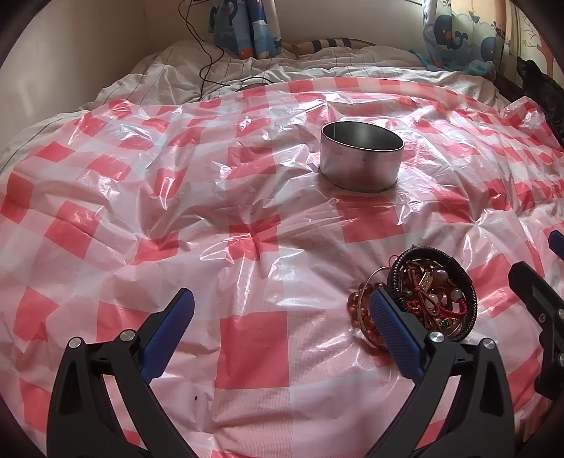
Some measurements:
Operator: Which is nearer to us in this shot, the spot at pixel column 263, row 109 or the spot at pixel column 187, row 360?
a) the spot at pixel column 187, row 360 b) the spot at pixel column 263, row 109
Robot: a) the spot at pixel column 187, row 360
Operator: Range to the spot at pixel column 298, row 174?
a) 48.8 centimeters b) 97.7 centimeters c) 24.4 centimeters
Robot: c) 24.4 centimeters
Operator: Could you estimate how far the spot at pixel column 218, row 141 is from the camera?
a) 125.6 centimeters b) 29.6 centimeters c) 60.9 centimeters d) 259.0 centimeters
Robot: b) 29.6 centimeters
Operator: How far from the camera would you say the spot at pixel column 386, row 137 is?
a) 50.9 centimeters b) 111.7 centimeters c) 23.2 centimeters
Robot: c) 23.2 centimeters
Operator: If I drew a straight line from the spot at pixel column 324, row 184 to the spot at pixel column 187, row 360, how long would it be?
a) 21.2 centimeters b) 6.8 centimeters c) 12.0 centimeters
Robot: a) 21.2 centimeters
Operator: Need depth of the spot at pixel column 324, row 184 from the camera.
a) 5.4 centimeters b) 23.0 centimeters c) 2.6 centimeters d) 11.1 centimeters
Robot: b) 23.0 centimeters
Operator: Could you estimate how far the spot at pixel column 97, row 181 is from the camera?
a) 18.8 centimeters b) 65.7 centimeters c) 35.1 centimeters
Robot: a) 18.8 centimeters
